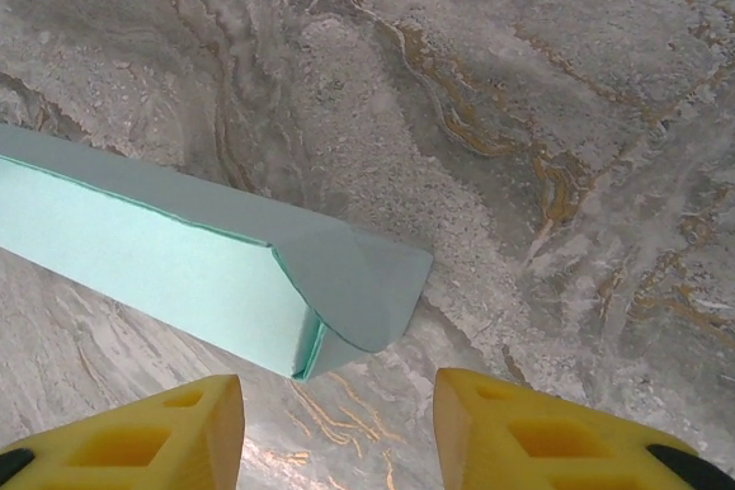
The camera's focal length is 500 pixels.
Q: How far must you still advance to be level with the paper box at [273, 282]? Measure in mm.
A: 45 millimeters forward.
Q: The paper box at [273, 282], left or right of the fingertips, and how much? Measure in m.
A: 0.017 meters to the left to line up with the paper box at [273, 282].
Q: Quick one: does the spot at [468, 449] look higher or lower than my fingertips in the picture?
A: The spot at [468, 449] is lower in the picture.
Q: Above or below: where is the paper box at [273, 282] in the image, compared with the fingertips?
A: In the image, the paper box at [273, 282] is above the fingertips.
